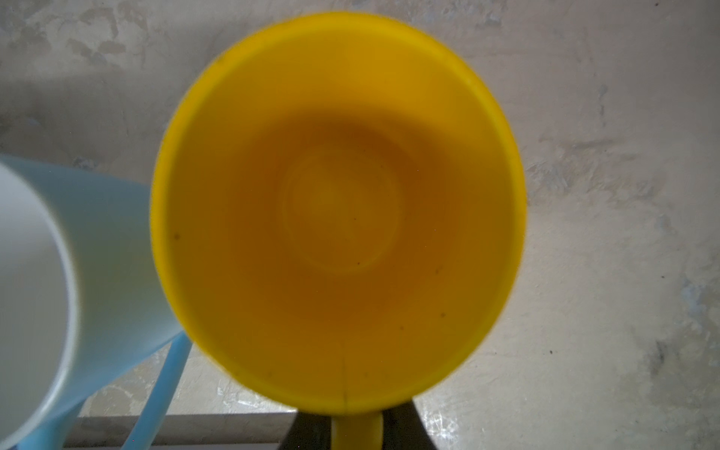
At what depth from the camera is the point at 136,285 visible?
83 millimetres

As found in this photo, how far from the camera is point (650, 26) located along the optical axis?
16.1 centimetres

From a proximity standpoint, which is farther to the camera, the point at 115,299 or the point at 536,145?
the point at 536,145

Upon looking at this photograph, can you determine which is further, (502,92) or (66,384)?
(502,92)

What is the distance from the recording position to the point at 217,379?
17.1 cm

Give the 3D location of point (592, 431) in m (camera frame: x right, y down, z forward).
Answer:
(0.151, 0.125, 0.161)

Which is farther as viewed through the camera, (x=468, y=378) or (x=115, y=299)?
(x=468, y=378)

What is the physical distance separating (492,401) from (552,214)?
0.391 ft

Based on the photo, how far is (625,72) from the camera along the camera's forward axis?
161 millimetres

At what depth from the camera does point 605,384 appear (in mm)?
160

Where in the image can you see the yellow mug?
[338, 210]

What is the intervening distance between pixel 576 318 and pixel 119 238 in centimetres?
23.7

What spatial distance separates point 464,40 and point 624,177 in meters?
0.131

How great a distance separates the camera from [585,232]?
0.529ft

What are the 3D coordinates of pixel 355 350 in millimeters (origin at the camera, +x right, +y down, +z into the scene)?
(0, 33, 70)

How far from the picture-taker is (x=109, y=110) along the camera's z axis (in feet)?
0.576

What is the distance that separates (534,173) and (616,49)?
90 mm

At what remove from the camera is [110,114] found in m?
0.176
